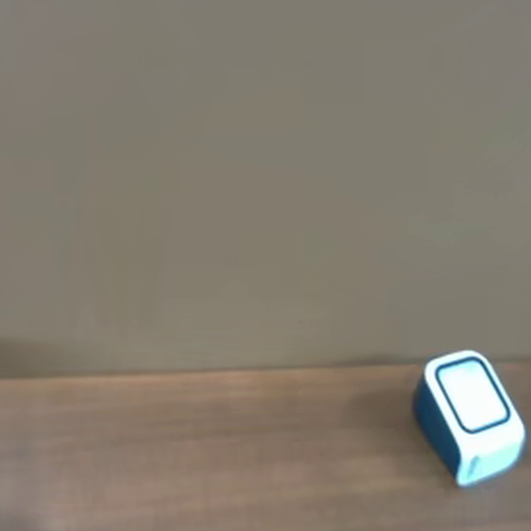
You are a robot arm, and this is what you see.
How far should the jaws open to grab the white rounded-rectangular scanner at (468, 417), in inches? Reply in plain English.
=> A grasp on the white rounded-rectangular scanner at (468, 417) requires a jaw opening of about 3.8 in.
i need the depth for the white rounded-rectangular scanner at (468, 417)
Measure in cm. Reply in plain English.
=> The white rounded-rectangular scanner at (468, 417) has a depth from the camera of 66.5 cm.
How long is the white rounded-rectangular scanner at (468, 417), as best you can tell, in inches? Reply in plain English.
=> The span of the white rounded-rectangular scanner at (468, 417) along its longest direction is 5.5 in.
